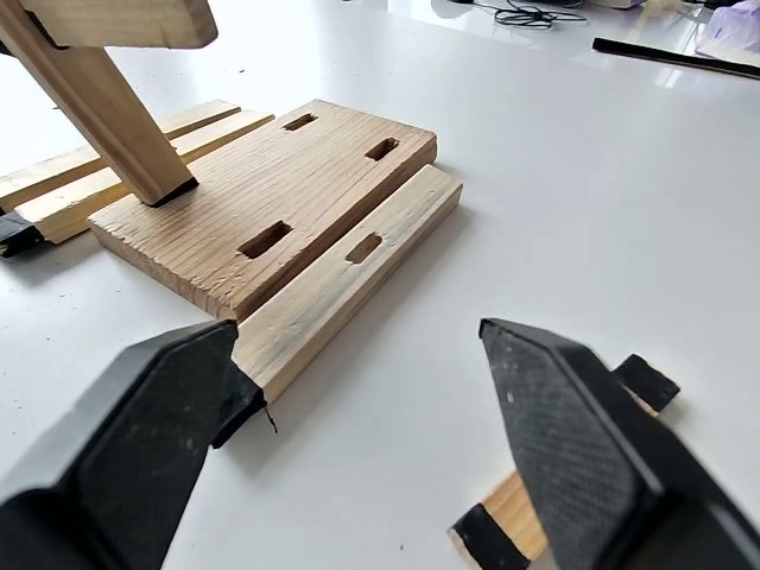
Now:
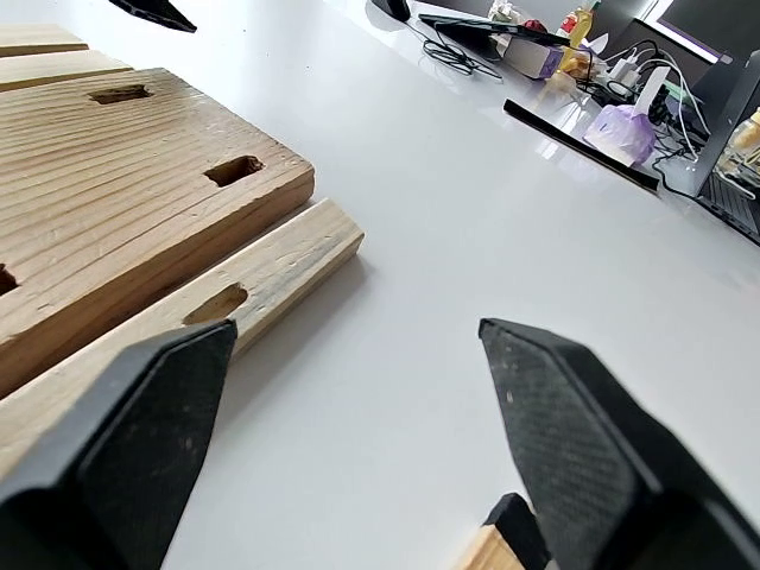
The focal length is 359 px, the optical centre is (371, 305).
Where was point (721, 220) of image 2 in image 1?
out of view
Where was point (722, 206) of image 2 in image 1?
out of view
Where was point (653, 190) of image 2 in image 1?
out of view
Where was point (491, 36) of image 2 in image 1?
out of view
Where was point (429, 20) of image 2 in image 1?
out of view
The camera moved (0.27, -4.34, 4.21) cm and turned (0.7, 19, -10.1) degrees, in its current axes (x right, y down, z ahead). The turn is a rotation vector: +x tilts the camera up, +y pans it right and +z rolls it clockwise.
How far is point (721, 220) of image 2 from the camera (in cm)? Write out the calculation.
Match in image 1: out of view, so can't triangulate
Depth by eye ≈ 58.3 cm
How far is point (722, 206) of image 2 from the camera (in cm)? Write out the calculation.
Match in image 1: out of view, so can't triangulate
Depth by eye ≈ 58.8 cm
